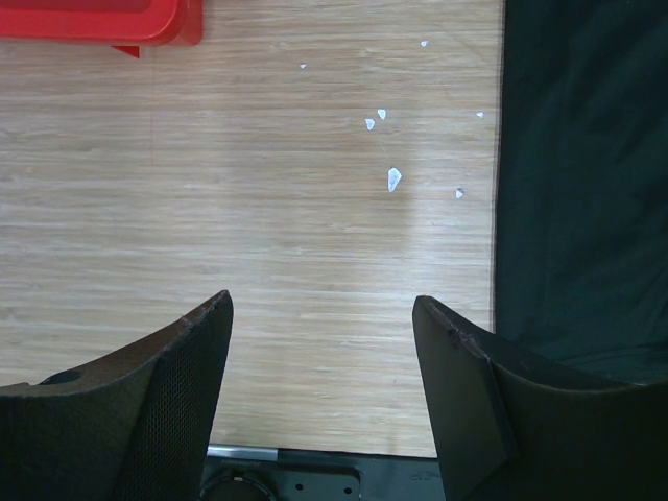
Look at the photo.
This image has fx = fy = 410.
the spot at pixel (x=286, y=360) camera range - 32.3 cm
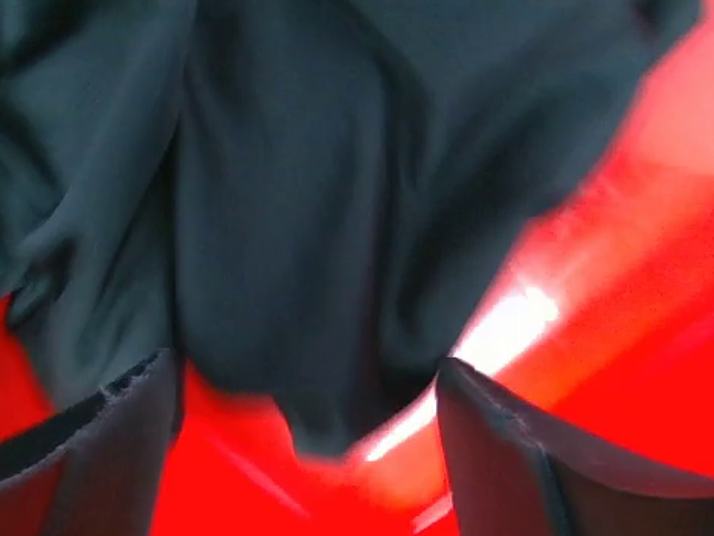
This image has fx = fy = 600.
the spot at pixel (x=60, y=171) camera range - 13.0 cm
